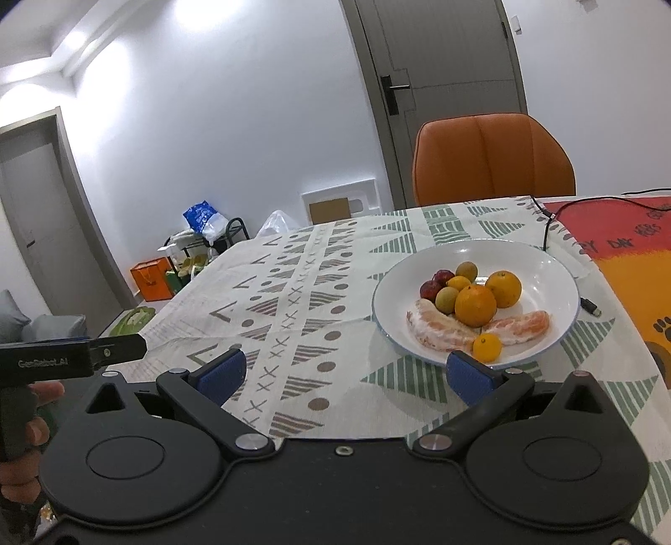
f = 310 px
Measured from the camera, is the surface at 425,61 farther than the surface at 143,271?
No.

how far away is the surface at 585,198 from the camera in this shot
Around 0.48 m.

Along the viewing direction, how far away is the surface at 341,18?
Around 1.29 m.

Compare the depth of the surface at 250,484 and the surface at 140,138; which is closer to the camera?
The surface at 250,484.

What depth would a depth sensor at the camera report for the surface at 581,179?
Around 1.01 m.

